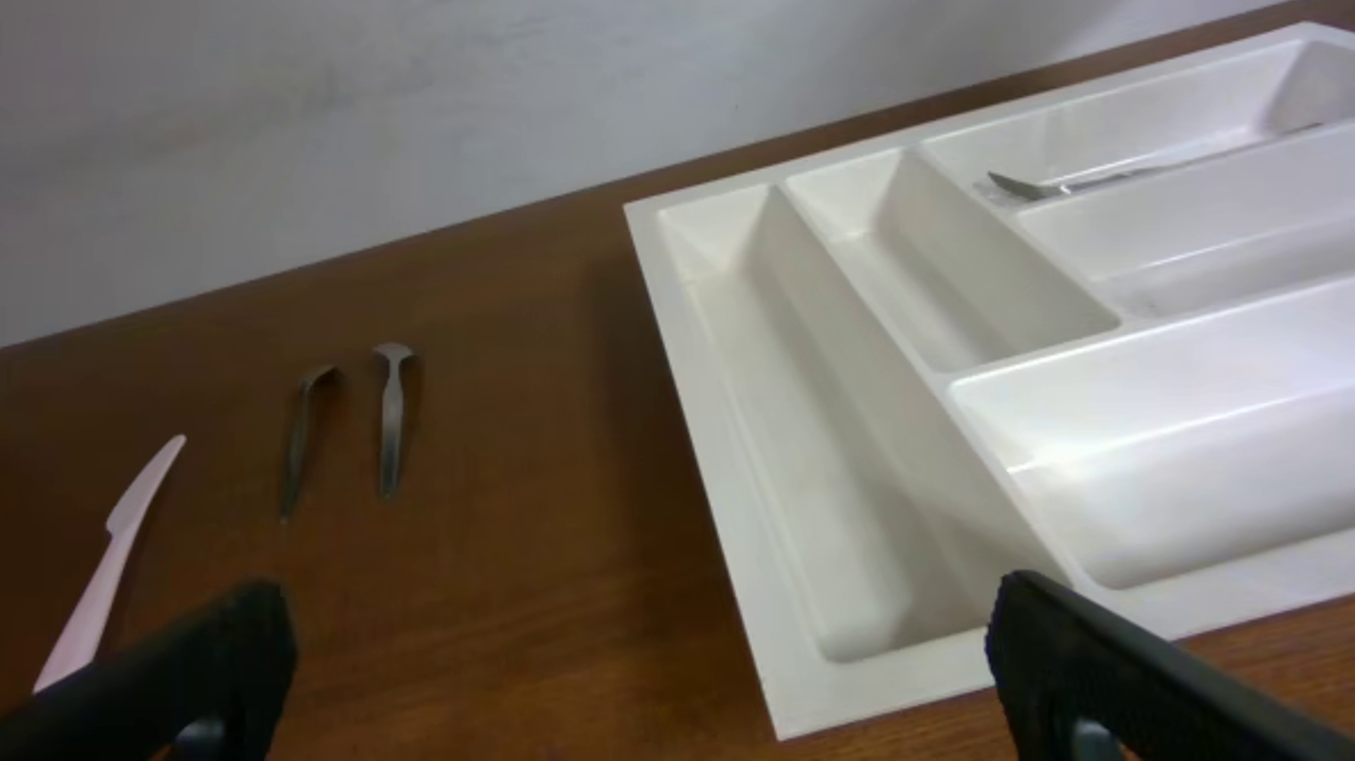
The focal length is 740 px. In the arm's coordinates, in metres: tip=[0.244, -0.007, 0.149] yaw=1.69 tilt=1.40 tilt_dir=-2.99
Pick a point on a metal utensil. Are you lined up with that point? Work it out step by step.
Metal utensil: pixel (388, 349)
Going straight down, the gripper lands: below the picture
Gap right in the picture ~ -0.203 m
Gap up in the picture ~ 0.328 m
Picture right, in the arm's axes = (cos(yaw), sin(yaw)) = (cos(1.69), sin(1.69)) = (-0.119, 0.993)
Picture up, in the arm's axes = (-sin(yaw), cos(yaw)) = (-0.993, -0.119)
Move = gap right * picture right + gap up * picture up = -0.203 * (-0.119, 0.993) + 0.328 * (-0.993, -0.119) = (-0.302, -0.241) m
Goal = tip + move = (0.244, -0.007) + (-0.302, -0.241) = (-0.058, -0.248) m
Distance to move = sqrt((-0.302)**2 + (-0.241)**2) = 0.386 m
Lined up (within 0.02 m)? 0.386 >= 0.02, so no
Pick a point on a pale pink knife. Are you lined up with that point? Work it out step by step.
Pale pink knife: pixel (76, 648)
Going straight down, the gripper lands: below the picture
Gap right in the picture ~ -0.298 m
Gap up in the picture ~ 0.130 m
Picture right, in the arm's axes = (cos(yaw), sin(yaw)) = (cos(1.69), sin(1.69)) = (-0.119, 0.993)
Picture up, in the arm's axes = (-sin(yaw), cos(yaw)) = (-0.993, -0.119)
Move = gap right * picture right + gap up * picture up = -0.298 * (-0.119, 0.993) + 0.130 * (-0.993, -0.119) = (-0.094, -0.311) m
Goal = tip + move = (0.244, -0.007) + (-0.094, -0.311) = (0.150, -0.318) m
Distance to move = sqrt((-0.094)**2 + (-0.311)**2) = 0.325 m
Lined up (within 0.02 m)? 0.325 >= 0.02, so no
